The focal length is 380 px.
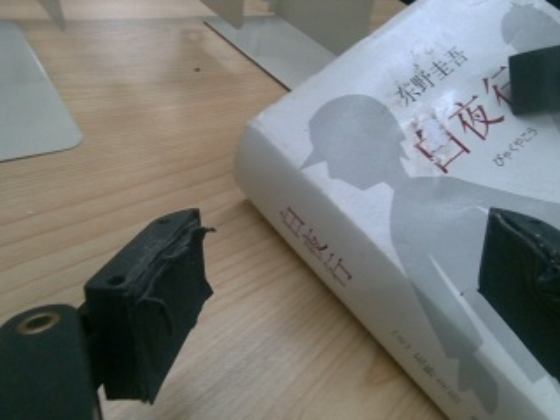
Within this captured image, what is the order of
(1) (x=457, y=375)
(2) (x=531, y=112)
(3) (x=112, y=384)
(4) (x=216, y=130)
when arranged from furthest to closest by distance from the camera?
(4) (x=216, y=130)
(2) (x=531, y=112)
(1) (x=457, y=375)
(3) (x=112, y=384)

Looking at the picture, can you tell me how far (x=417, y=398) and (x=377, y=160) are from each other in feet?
0.308

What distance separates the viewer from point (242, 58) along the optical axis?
29.8 centimetres

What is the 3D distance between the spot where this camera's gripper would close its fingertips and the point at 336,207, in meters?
0.032

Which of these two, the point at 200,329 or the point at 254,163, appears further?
the point at 254,163

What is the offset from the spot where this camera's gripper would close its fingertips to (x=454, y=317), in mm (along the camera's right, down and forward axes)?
(39, 27, 4)

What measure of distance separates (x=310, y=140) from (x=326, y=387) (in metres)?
0.095

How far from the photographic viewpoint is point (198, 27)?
12.46 inches

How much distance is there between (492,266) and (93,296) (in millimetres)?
83

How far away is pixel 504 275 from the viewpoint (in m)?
0.082

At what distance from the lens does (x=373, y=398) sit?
0.140m

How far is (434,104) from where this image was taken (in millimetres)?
160

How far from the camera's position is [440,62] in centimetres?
16.6

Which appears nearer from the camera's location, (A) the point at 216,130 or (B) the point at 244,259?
(B) the point at 244,259

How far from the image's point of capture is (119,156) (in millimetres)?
195

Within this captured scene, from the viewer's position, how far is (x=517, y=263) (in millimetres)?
77

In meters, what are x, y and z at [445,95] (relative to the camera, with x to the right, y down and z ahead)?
(0.072, -0.050, 0.161)

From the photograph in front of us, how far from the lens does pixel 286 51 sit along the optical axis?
1.049ft

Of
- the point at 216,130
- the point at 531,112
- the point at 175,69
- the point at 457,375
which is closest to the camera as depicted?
the point at 457,375

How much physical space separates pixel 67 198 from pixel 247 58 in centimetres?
18.5

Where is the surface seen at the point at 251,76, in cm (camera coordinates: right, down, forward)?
(-2.1, -9.9, 28.1)

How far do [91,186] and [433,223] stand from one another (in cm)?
14.9

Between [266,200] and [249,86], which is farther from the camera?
[249,86]

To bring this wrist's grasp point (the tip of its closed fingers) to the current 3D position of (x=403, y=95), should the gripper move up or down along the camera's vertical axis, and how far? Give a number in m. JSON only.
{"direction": "up", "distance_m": 0.057}

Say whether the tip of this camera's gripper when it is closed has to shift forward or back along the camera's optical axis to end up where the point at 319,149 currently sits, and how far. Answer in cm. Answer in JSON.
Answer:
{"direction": "forward", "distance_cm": 4.0}

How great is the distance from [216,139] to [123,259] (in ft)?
0.517

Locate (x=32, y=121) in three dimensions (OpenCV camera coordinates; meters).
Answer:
(-0.123, -0.044, 0.196)
